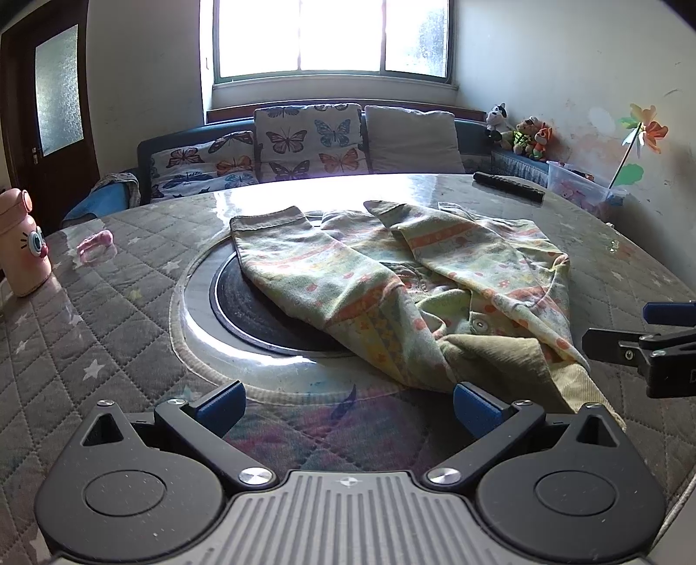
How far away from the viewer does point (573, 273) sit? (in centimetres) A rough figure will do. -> 35 centimetres
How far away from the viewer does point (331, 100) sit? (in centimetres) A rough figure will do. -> 212 centimetres
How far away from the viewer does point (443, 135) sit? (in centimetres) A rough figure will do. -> 179 centimetres
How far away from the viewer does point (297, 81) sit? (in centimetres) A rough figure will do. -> 209 centimetres
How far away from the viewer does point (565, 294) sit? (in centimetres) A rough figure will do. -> 28 centimetres
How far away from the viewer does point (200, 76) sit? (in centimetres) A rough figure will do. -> 143 centimetres
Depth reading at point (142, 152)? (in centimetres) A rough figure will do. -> 147 centimetres
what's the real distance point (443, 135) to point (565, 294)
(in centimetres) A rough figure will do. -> 189 centimetres
